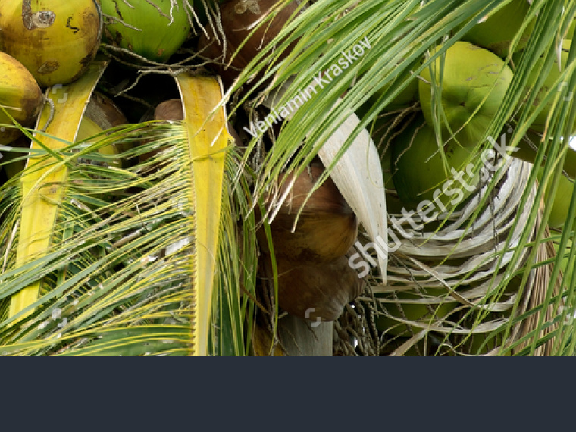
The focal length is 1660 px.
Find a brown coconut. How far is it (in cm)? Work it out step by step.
Position in the image: (308, 218)
Edge pixels: (292, 172), (324, 263)
Span in pixels = sqrt((324 - 292)^2 + (263 - 172)^2) = 96 px
True span ≈ 17.3 cm
Depth = focal length * true span / span in pixels = 1660 * 17.3 / 96 = 299.1 cm
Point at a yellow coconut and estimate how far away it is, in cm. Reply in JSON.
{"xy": [48, 24], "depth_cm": 311.5}
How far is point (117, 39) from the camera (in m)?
3.227
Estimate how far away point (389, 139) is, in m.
3.404
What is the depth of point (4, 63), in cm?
309.1
